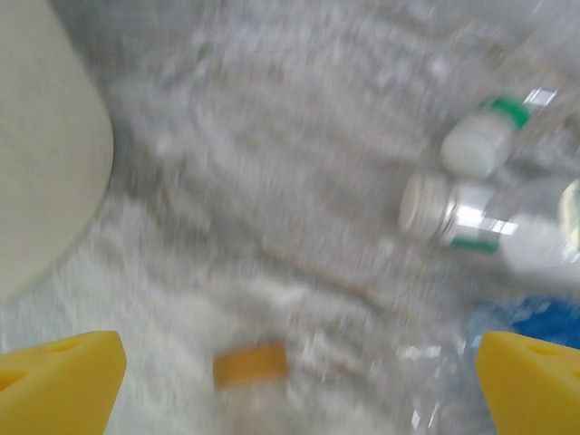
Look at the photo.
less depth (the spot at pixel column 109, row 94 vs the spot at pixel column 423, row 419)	The spot at pixel column 423, row 419
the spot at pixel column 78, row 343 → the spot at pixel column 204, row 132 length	21.0 cm
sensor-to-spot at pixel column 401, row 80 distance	29.8 cm
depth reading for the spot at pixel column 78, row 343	8.2 cm
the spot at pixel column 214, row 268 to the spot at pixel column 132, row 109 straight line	14.3 cm
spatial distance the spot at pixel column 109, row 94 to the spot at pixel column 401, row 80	23.6 cm
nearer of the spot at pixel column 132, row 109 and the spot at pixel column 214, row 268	The spot at pixel column 214, row 268
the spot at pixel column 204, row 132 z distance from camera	26.9 cm
